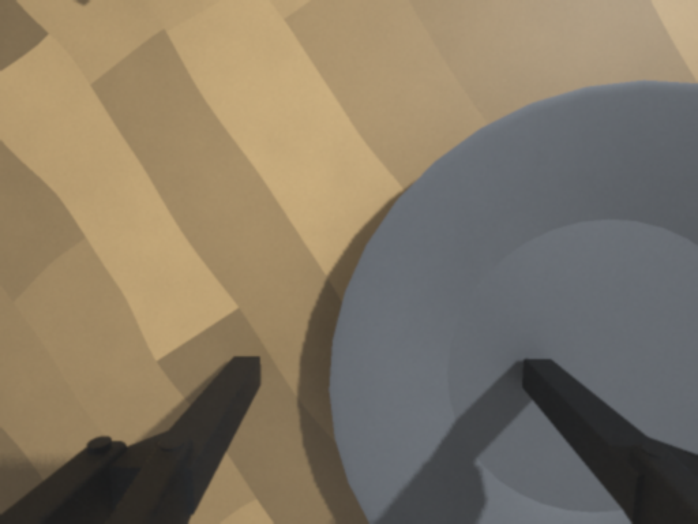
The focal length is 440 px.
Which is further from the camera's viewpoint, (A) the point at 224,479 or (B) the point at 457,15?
(A) the point at 224,479

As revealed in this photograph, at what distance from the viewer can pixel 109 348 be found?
0.512ft

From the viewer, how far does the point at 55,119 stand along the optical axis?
0.482ft

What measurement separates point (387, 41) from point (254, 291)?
0.092m

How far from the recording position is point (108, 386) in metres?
0.158

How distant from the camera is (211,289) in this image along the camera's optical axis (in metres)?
0.152

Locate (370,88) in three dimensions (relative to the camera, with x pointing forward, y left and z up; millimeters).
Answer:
(142, -7, 56)

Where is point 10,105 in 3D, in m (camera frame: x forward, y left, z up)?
(0.147, 0.112, 0.052)

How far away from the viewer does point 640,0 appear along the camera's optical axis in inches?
5.38

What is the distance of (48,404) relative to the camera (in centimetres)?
15.9

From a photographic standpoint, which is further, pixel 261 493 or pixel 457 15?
pixel 261 493

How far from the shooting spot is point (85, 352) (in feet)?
0.513

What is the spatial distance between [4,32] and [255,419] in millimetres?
152

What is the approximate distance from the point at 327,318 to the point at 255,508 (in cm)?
7.6

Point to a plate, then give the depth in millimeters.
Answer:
[511,284], 144 millimeters

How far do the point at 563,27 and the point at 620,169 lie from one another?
0.048m

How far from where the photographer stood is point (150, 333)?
0.508 ft
